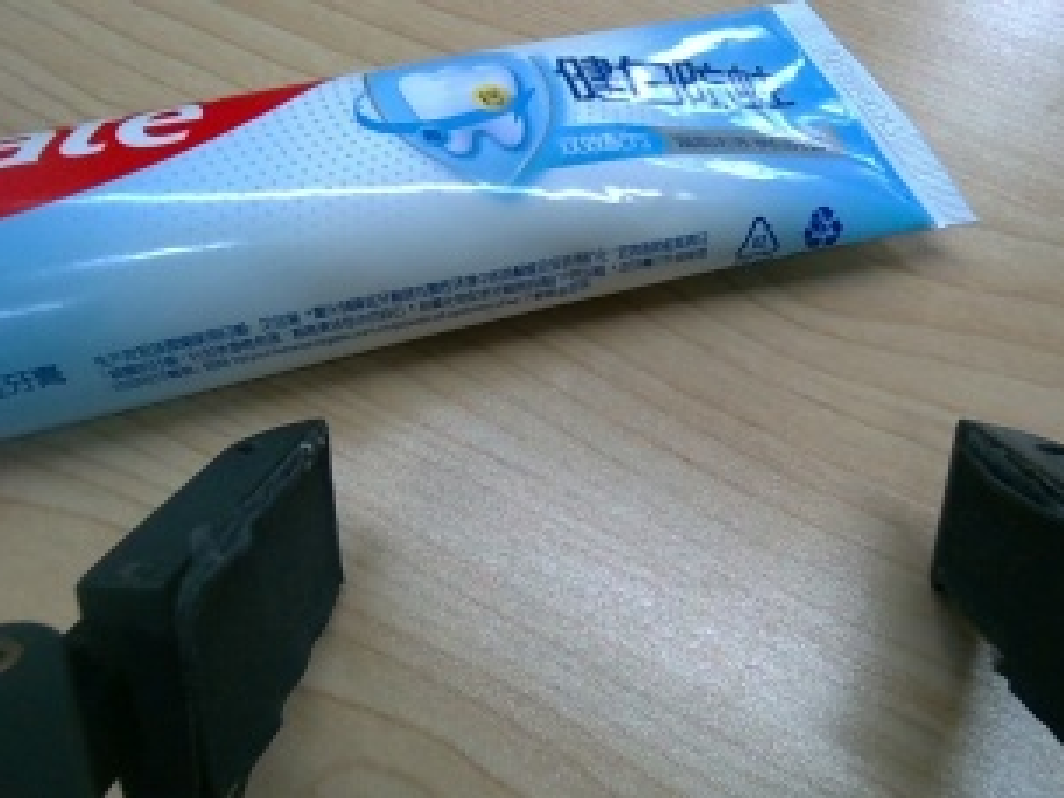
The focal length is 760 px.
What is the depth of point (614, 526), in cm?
10.7
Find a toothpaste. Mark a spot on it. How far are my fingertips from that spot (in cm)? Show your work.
Where the fingertips would meet: at (629, 463), depth ≈ 11.2 cm
Toothpaste: at (89, 271), depth ≈ 9.2 cm
Forward = object depth − fingertip depth = 9.2 − 11.2 = -2.0 cm
Right of the fingertips ≈ -6.7 cm
Down from the fingertips ≈ -2.5 cm
Straight-line distance = √(forward² + right² + down²) = √((-2.0)² + (-6.7)² + (-2.5)²) = 7.4 cm
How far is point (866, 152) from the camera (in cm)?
12.3
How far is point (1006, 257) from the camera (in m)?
0.129
